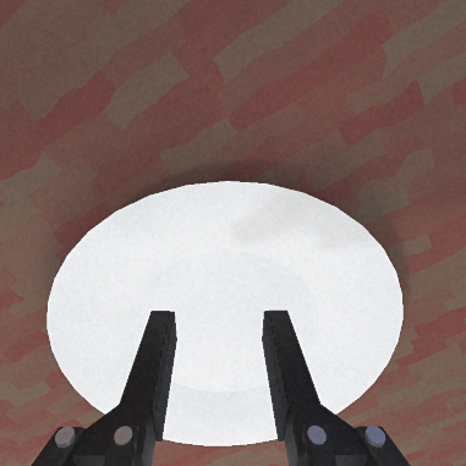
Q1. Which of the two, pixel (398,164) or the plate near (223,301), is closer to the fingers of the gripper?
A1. plate near (223,301)

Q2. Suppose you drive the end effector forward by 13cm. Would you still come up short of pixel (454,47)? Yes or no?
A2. no

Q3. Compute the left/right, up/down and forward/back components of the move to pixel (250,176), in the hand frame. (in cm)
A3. right: 1.6, up: 4.4, forward: 6.1

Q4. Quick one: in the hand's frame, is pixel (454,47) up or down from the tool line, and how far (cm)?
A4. up: 10.3

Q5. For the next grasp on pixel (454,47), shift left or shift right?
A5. right

